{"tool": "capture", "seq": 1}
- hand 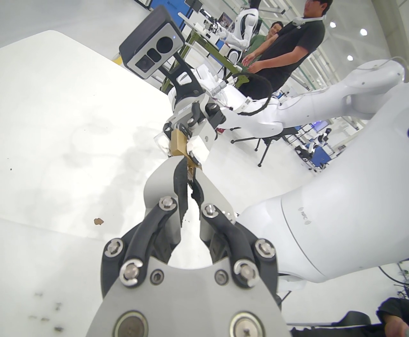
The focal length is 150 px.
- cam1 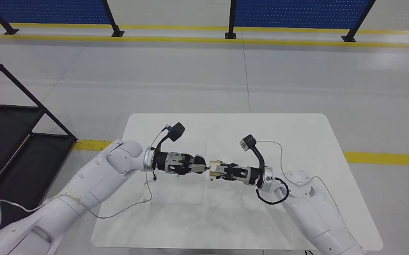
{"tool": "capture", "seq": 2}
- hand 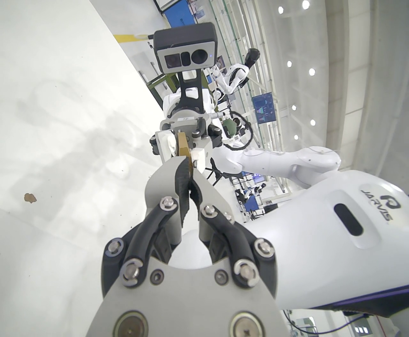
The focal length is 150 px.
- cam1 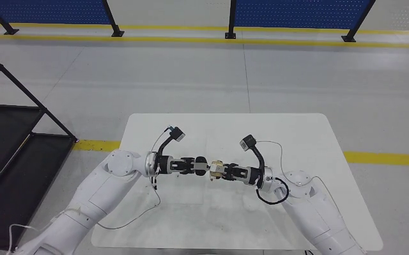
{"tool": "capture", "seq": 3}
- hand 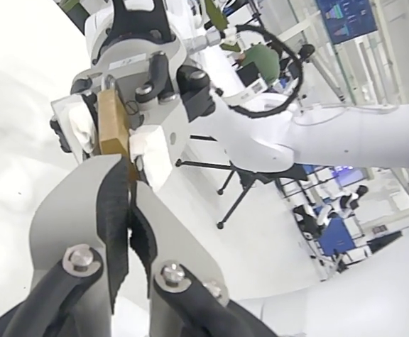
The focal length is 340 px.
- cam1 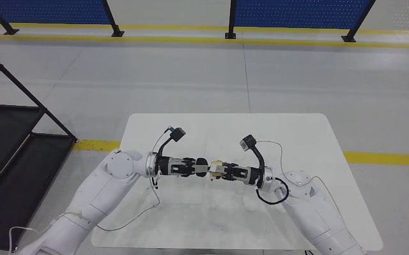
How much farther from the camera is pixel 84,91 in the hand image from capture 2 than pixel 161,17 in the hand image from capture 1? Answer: 17.6cm.
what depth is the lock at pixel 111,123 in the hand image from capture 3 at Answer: 12.4cm.
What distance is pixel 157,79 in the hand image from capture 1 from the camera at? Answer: 218.7cm.
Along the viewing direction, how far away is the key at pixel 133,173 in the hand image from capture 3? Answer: 12.7cm.
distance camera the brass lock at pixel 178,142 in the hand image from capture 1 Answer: 13.3cm.
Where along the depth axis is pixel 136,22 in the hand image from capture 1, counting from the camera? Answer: 318.5cm.
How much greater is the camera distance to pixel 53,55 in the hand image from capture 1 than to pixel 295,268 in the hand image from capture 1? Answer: 6.3cm.
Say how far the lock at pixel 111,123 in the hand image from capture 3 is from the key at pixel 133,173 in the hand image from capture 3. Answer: 2.0cm.
